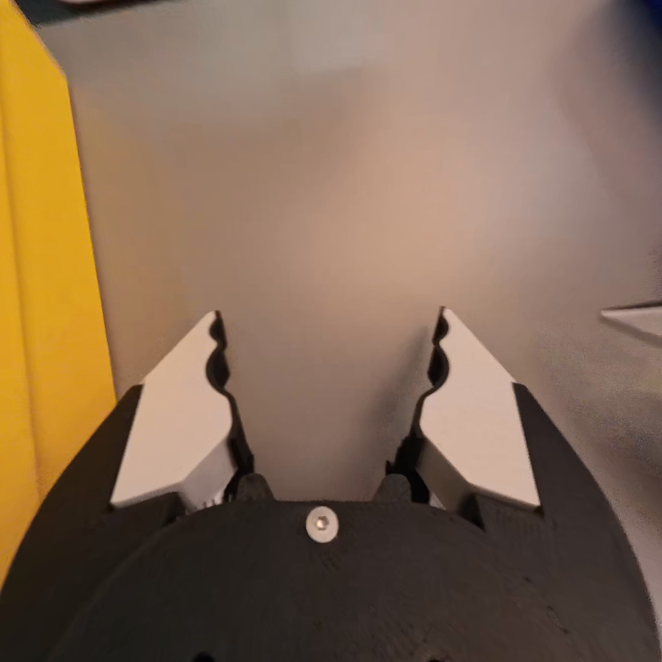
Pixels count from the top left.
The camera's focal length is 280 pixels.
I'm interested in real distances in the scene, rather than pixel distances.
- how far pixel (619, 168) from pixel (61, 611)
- roughly 314 mm
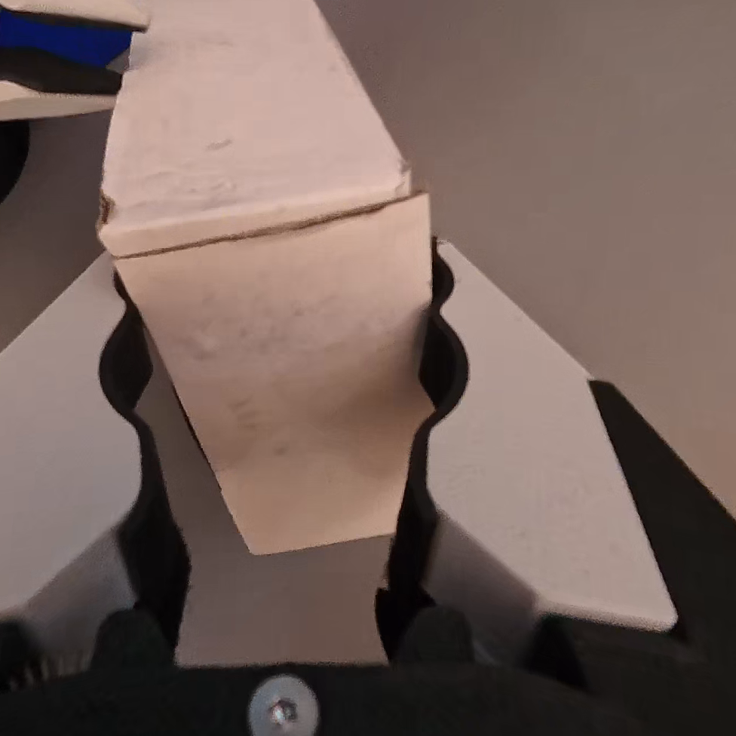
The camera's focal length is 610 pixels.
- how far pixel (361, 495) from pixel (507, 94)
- roughly 191 mm
